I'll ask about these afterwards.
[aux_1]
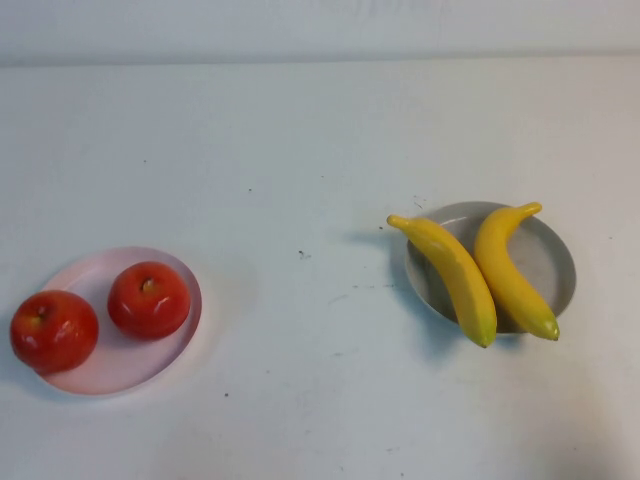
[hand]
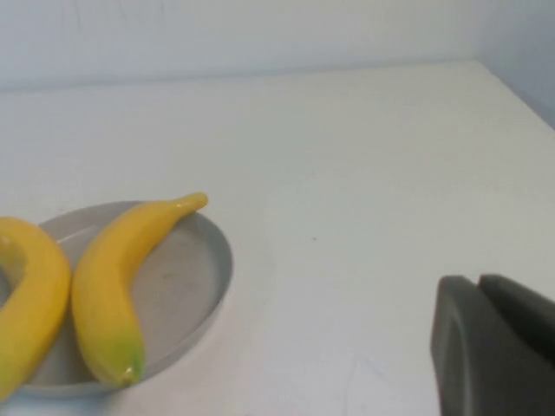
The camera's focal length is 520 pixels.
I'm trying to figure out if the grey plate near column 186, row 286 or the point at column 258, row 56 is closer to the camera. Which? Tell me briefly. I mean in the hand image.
The grey plate near column 186, row 286 is the nearer one.

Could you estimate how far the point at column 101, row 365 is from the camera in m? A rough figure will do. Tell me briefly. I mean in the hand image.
Depth: 0.27 m.

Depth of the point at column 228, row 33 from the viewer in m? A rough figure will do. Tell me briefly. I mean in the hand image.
0.65 m or so.

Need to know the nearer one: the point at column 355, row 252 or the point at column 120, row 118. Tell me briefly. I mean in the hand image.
The point at column 355, row 252 is closer to the camera.

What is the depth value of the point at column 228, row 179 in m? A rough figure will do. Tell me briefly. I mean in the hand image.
Looks like 0.48 m.

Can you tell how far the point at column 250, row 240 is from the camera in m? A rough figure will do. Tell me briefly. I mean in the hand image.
0.41 m from the camera.

